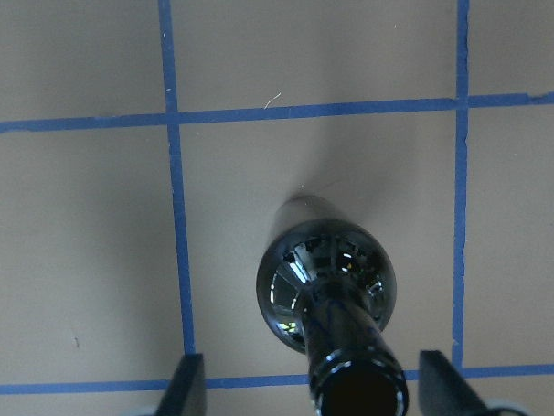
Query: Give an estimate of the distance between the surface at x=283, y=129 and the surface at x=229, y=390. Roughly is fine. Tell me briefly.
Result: Straight line: 24 centimetres.
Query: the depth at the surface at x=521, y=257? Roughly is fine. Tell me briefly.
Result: Roughly 36 centimetres.
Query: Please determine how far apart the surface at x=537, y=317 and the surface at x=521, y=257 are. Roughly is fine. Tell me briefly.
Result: About 6 centimetres apart.
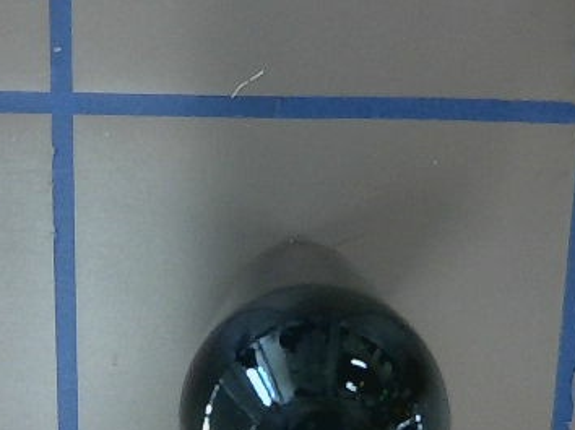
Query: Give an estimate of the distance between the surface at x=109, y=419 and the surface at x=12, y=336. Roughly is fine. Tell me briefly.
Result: Straight line: 6 centimetres.
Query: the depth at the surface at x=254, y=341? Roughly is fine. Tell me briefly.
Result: Roughly 20 centimetres.
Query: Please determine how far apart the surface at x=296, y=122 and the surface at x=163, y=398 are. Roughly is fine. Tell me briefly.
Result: About 15 centimetres apart.
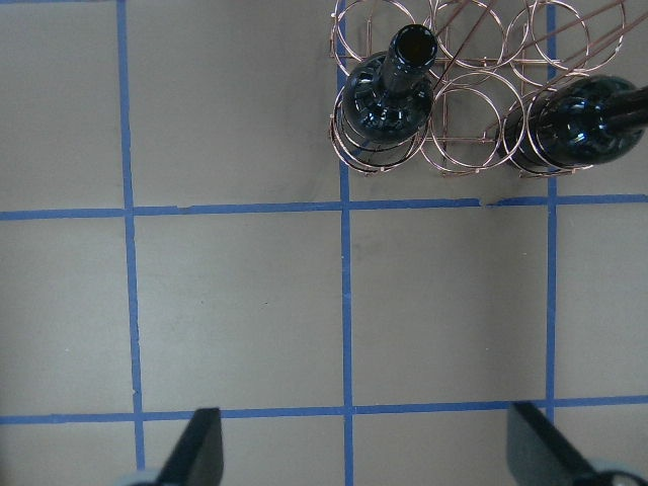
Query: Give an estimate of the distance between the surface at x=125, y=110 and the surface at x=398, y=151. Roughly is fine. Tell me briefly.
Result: Straight line: 31 centimetres.
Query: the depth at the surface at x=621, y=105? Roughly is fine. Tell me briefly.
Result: Roughly 33 centimetres.
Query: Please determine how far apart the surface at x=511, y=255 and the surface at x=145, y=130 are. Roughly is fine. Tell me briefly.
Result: About 44 centimetres apart.
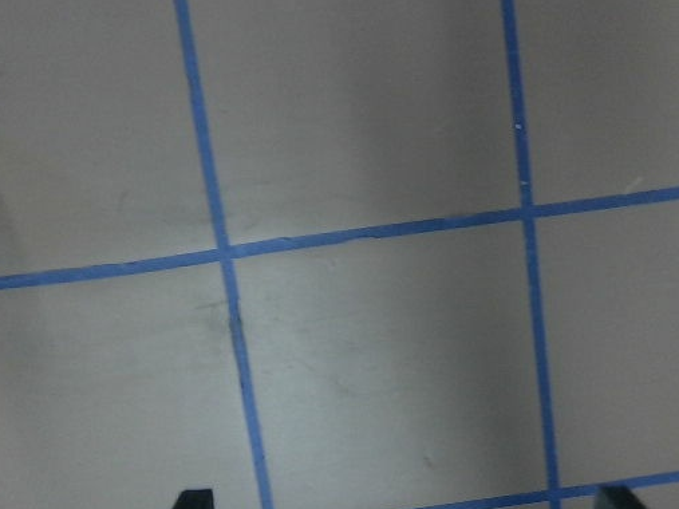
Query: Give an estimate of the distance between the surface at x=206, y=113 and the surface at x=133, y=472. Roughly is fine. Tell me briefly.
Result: Straight line: 30 centimetres.
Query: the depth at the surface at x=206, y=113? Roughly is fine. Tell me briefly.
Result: Roughly 48 centimetres.
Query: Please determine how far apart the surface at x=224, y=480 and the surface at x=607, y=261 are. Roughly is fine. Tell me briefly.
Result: About 36 centimetres apart.
